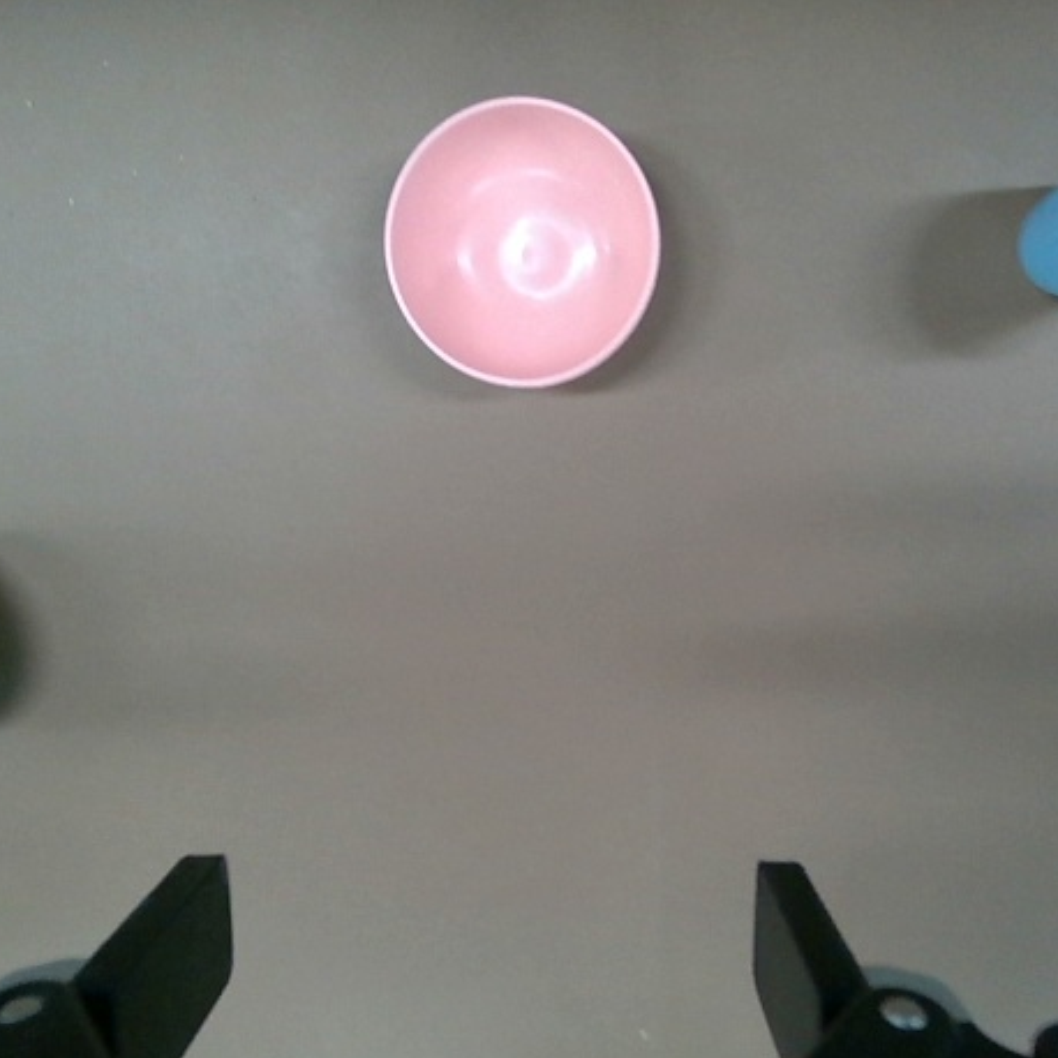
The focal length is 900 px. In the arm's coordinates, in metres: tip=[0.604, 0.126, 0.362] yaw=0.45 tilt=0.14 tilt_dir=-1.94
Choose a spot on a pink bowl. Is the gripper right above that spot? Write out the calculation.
Pink bowl: at (520, 222)
Going straight down, the gripper lands at: (597, 528)
Error right in the picture ~ -0.039 m
Error up in the picture ~ 0.167 m
Picture right, in the arm's axes = (cos(yaw), sin(yaw)) = (cos(0.45), sin(0.45)) = (0.900, 0.435)
Picture up, in the arm's axes = (-sin(yaw), cos(yaw)) = (-0.435, 0.900)
Move = error right * picture right + error up * picture up = -0.039 * (0.900, 0.435) + 0.167 * (-0.435, 0.900) = (-0.108, 0.133) m
Goal = tip + move = (0.604, 0.126) + (-0.108, 0.133) = (0.496, 0.259) m
Distance to move = sqrt((-0.108)**2 + 0.133**2) = 0.171 m
Lined up (within 0.02 m)? 0.171 >= 0.02, so no
